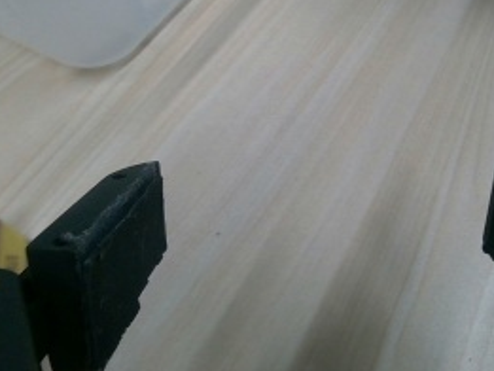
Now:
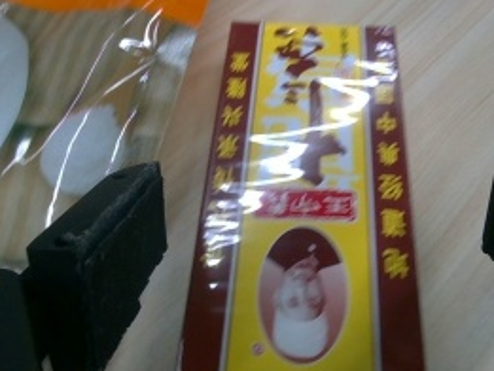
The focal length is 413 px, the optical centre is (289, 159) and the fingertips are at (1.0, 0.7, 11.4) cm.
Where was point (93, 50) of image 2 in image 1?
out of view
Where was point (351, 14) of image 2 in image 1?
[8, 168]
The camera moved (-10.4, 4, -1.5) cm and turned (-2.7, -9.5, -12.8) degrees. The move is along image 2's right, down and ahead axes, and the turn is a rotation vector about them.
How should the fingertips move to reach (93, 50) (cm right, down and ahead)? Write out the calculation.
Same point in image 1: out of view, so can't triangulate
Estimated depth ≈ 13.2 cm
Right of the camera = (x − centre x) × depth / focal length = (93 − 289) × 13.2 / 413 = -6.3 cm
Down from the camera = (y − centre y) × depth / focal length = (50 − 159) × 13.2 / 413 = -3.5 cm
From the fingertips = (right, down, depth) − fingertips = (-6.3, -3.5, 13.2) − (1.0, 0.7, 11.4) = (-7.3, -4.2, 1.8) cm
Would the fingertips close on that exact spot? no
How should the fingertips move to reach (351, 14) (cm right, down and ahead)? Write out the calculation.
Same point in image 1: (8, 168)
Lens distortion: small
Corrected for the turn = (8, 168) rotated by (2.7, 9.5, 12.8) degrees = (104, 99)
Disparity in x = 104 − 351 = -247 px
Pixels from centre = 104 − 289 = -185 px
Depth = (focal length × move right − pixels from centre × move ahead) / disparity = (413 × (-10.4) − (-185) × (-1.5)) / (-247) = (-4295.2 − 277.5) / (-247) = -4572.7 / (-247) = 18.5 cm
Right of the camera = (x − centre x) × depth / focal length = (351 − 289) × 18.5 / 413 = 2.8 cm
Down from the camera = (y − centre y) × depth / focal length = (14 − 159) × 18.5 / 413 = -6.5 cm
From the fingertips = (right, down, depth) − fingertips = (2.8, -6.5, 18.5) − (1.0, 0.7, 11.4) = (1.8, -7.2, 7.1) cm
Would the fingertips close on that exact spot? no
